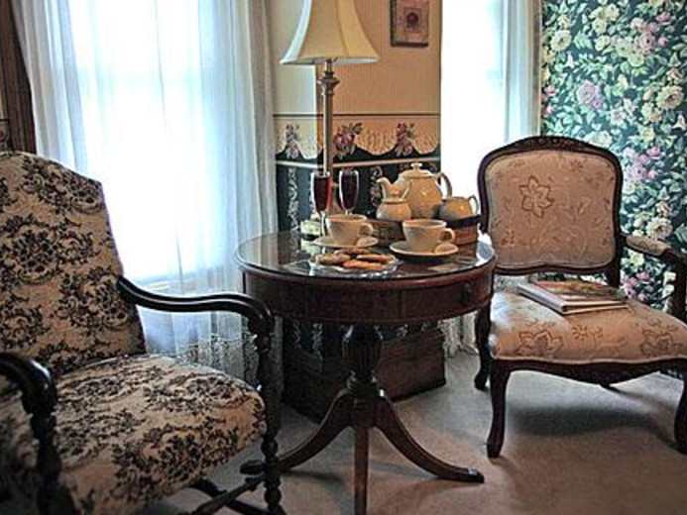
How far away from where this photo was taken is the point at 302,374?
2.71 m

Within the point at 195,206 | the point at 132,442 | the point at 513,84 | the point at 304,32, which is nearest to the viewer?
the point at 132,442

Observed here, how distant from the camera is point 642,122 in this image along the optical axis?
299 centimetres

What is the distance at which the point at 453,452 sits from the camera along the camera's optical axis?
2396 mm

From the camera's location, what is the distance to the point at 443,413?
8.86ft

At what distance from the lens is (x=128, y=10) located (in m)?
2.25

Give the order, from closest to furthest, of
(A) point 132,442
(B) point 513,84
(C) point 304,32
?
(A) point 132,442 < (C) point 304,32 < (B) point 513,84

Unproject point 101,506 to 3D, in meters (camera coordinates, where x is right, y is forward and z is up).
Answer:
(-0.48, 1.38, -0.50)

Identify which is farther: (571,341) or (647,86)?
(647,86)

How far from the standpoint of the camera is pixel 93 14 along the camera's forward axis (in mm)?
2177

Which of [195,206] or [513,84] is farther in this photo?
[513,84]

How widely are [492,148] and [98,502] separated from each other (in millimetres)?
2475

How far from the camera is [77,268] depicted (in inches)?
75.3

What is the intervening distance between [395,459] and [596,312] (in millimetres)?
856

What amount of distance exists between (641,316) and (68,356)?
184 centimetres

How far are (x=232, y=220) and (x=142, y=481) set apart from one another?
1.32 meters

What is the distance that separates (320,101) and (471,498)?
1461 millimetres

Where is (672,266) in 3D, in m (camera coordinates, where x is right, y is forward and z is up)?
(1.19, 2.52, -0.03)

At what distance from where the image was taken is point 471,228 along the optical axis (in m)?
2.22

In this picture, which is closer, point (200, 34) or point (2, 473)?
point (2, 473)

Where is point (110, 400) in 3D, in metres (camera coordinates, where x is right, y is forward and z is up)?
(-0.55, 1.64, -0.34)

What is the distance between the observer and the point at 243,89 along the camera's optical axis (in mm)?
2577

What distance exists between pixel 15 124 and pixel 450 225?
4.43ft
